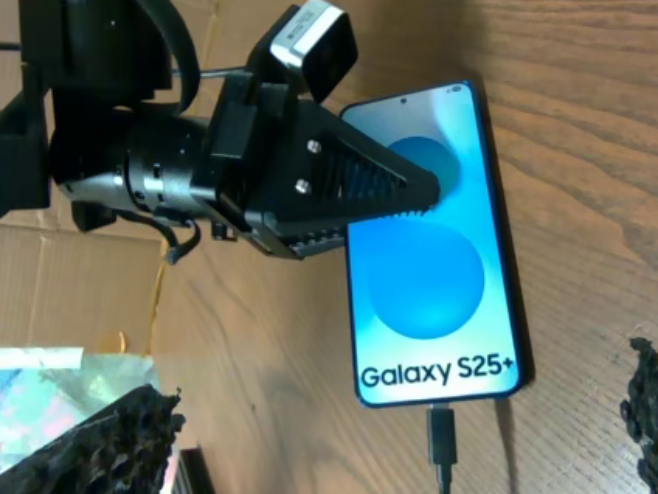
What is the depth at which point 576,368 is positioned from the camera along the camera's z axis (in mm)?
191

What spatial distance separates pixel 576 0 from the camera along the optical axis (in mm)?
207

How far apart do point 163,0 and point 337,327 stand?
0.736 ft

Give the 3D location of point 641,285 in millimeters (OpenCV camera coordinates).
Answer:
(113, 14, 171)

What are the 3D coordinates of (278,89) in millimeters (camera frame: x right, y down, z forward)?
(-23, -73, 236)

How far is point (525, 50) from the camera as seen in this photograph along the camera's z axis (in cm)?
23.1

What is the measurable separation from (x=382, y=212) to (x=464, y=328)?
2.55 inches

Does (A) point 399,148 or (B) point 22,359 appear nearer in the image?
(A) point 399,148

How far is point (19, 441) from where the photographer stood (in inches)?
35.76

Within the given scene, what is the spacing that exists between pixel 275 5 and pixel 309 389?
411mm

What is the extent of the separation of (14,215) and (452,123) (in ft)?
2.485

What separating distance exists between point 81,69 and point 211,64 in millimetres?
548

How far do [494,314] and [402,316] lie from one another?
0.134 feet

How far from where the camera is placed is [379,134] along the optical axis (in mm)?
258

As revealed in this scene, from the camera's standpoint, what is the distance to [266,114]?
0.768 feet

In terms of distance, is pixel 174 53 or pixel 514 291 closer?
pixel 514 291

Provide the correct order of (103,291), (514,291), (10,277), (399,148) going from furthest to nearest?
(103,291) → (10,277) → (399,148) → (514,291)

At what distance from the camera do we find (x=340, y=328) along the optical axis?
35.5 cm

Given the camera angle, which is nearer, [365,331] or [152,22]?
[365,331]

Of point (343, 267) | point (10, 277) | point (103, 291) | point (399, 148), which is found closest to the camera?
point (399, 148)

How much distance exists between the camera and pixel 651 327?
0.167 metres

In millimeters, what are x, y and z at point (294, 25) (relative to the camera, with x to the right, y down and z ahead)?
(-18, -117, 264)

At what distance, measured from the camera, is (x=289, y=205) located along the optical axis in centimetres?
23.6
